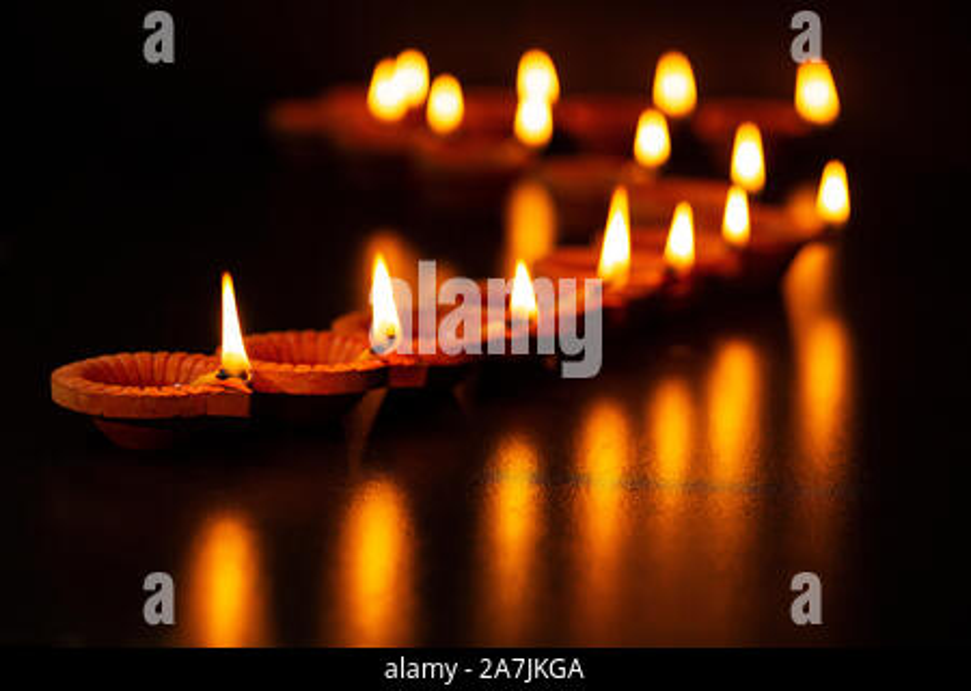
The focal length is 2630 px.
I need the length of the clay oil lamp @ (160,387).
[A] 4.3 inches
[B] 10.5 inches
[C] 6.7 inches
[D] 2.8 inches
[D] 2.8 inches
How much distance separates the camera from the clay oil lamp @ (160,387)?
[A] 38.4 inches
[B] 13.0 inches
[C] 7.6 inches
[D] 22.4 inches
[A] 38.4 inches
